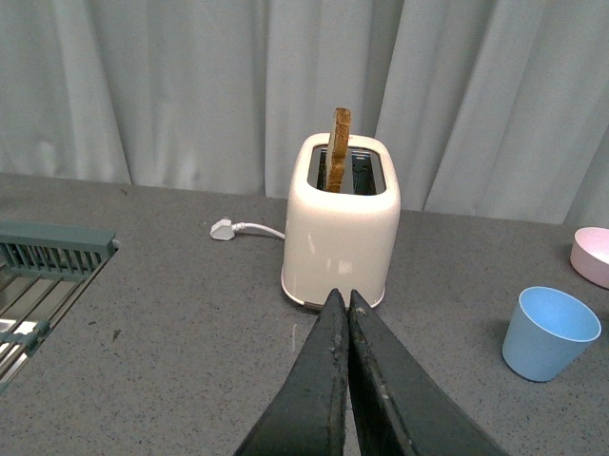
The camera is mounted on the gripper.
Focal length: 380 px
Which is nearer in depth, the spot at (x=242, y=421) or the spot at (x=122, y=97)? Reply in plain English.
Looks like the spot at (x=242, y=421).
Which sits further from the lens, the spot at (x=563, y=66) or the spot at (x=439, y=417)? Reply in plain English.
The spot at (x=563, y=66), by depth.
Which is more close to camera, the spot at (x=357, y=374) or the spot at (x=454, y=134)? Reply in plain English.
Looks like the spot at (x=357, y=374).
